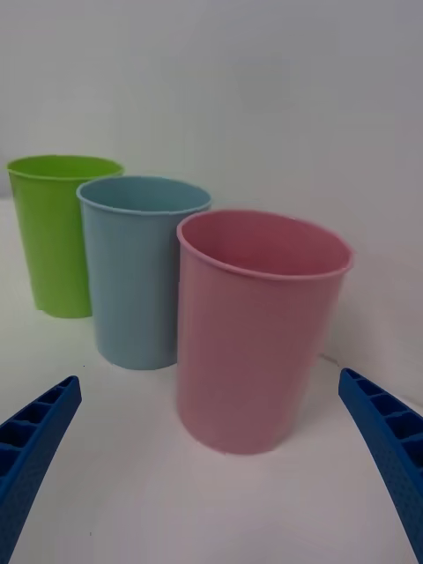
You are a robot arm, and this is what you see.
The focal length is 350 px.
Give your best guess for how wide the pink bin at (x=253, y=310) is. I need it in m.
0.139

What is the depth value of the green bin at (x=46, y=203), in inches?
17.9

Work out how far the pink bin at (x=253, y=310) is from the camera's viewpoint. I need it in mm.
276

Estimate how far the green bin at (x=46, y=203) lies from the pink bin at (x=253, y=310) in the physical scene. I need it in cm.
33.2

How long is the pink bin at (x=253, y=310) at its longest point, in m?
0.261

